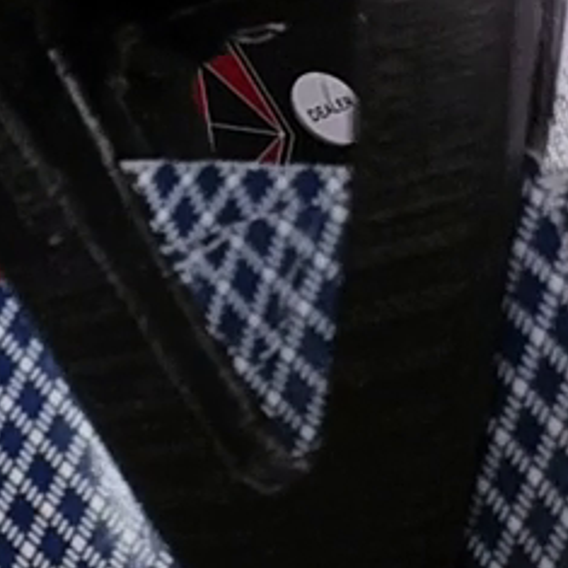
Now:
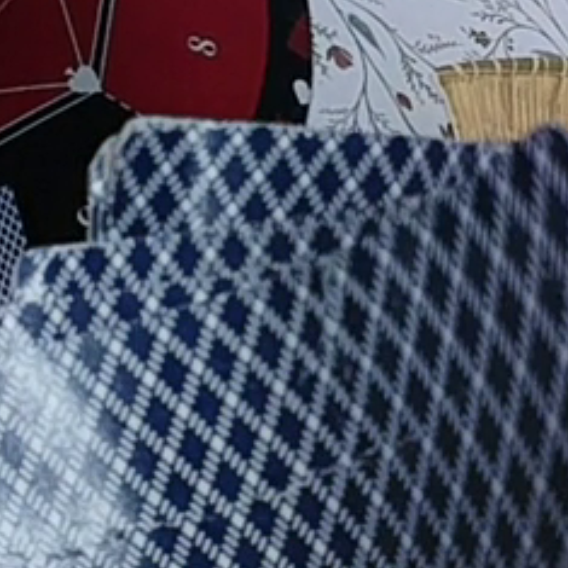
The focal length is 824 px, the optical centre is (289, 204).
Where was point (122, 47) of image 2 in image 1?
hidden
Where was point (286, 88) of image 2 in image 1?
hidden
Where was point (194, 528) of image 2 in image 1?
moved
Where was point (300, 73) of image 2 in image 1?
hidden
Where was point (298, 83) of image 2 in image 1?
hidden
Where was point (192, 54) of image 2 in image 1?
hidden
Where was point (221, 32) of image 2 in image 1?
hidden
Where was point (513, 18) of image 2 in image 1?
out of view
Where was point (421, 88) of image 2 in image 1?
hidden
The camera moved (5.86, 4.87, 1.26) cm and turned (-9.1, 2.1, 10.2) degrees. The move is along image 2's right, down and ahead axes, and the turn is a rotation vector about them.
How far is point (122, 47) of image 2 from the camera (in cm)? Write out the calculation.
Same point in image 1: hidden, so can't triangulate
Depth ~ 36.6 cm
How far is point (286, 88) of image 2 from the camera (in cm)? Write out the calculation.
Same point in image 1: hidden, so can't triangulate
Depth ~ 39.8 cm
